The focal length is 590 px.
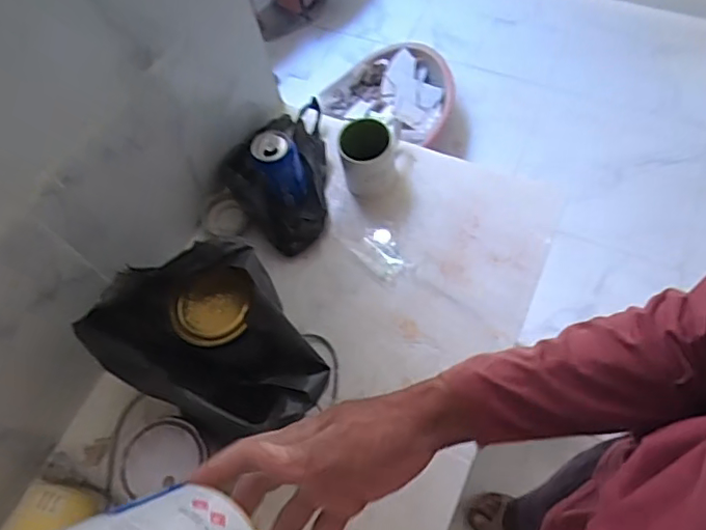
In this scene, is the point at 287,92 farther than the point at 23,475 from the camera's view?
Yes

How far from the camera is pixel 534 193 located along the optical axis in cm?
169.1

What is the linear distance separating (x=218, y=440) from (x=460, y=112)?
1.498 meters

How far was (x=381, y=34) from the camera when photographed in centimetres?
204.9

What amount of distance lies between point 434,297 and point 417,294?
24 mm

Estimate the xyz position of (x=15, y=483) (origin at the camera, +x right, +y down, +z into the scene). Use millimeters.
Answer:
(-401, 259, 726)

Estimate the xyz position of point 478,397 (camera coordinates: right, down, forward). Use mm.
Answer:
(89, 94, 420)

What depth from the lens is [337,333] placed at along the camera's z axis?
82.1cm

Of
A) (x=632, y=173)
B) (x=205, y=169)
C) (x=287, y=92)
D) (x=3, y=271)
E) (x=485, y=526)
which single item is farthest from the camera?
(x=287, y=92)

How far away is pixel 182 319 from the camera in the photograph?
71.6cm

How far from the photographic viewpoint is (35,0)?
0.857 metres

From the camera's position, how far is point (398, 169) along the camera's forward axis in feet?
2.985

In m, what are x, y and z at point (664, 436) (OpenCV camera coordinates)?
(0.211, 0.116, 0.397)

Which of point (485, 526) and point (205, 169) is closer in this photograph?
point (205, 169)

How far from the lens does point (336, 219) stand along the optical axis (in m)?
0.901

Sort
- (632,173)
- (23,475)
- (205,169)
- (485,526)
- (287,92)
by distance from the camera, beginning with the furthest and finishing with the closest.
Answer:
(287,92) → (632,173) → (485,526) → (205,169) → (23,475)

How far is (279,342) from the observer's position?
0.654 metres

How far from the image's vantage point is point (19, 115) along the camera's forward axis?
3.193 feet

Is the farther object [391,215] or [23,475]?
[391,215]

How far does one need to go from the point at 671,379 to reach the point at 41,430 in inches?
27.68

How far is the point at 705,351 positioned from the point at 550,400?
10.6 centimetres

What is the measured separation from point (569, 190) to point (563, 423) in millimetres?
1371

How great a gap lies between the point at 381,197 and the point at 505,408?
1.595 feet
